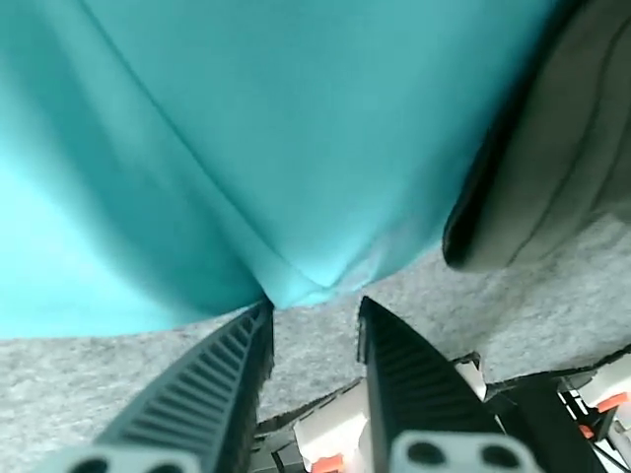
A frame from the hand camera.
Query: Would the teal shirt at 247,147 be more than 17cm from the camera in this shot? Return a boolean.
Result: False
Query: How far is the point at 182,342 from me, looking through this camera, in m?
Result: 0.147
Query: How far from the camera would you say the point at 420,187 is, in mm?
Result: 120
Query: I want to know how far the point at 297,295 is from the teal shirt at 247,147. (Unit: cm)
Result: 5.1
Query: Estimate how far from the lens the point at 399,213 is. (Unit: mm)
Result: 124
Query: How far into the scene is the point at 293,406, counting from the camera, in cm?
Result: 20.2
